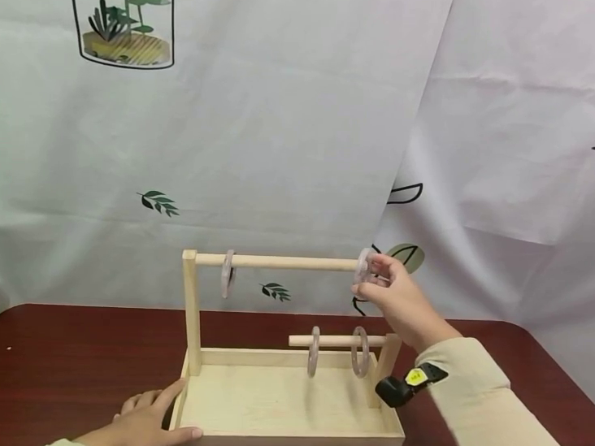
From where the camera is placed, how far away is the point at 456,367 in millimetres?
371

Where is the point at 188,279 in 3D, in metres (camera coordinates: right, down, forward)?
(-0.141, 0.081, 0.473)

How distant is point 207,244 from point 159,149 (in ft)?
0.623

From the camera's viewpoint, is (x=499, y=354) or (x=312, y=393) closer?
(x=312, y=393)

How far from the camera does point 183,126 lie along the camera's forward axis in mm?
510

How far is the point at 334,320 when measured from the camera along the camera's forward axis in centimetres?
73.1

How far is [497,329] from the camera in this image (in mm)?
719

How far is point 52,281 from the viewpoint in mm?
629

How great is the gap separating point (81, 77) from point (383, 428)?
65.0cm

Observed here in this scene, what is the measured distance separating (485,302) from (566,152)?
1.150ft

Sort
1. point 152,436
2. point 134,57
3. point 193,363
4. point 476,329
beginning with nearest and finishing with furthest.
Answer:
point 152,436, point 134,57, point 193,363, point 476,329

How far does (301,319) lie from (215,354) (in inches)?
8.10

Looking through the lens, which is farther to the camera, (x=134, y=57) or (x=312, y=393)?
(x=312, y=393)

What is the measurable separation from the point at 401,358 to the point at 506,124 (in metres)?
0.397

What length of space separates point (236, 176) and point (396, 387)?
1.213 ft

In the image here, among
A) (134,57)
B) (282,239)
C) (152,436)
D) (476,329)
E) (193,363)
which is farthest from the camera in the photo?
(476,329)

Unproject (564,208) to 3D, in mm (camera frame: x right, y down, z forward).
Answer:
(387, -24, 579)

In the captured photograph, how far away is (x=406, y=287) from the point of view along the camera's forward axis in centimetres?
44.6

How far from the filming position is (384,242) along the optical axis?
0.675m

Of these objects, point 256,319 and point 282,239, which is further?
point 256,319

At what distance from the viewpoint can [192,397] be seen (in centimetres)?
53.5

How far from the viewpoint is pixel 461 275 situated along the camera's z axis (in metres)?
0.729

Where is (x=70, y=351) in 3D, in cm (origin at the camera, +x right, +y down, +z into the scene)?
(-36.5, 22.9, 56.9)
